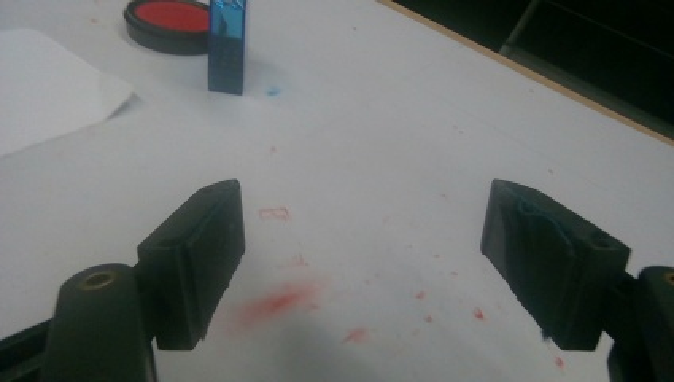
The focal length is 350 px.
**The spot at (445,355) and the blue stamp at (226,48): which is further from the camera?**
The blue stamp at (226,48).

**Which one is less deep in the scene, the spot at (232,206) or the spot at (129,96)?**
The spot at (232,206).

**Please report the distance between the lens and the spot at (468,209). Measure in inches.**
7.9 inches.

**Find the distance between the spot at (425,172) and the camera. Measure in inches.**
8.4 inches.

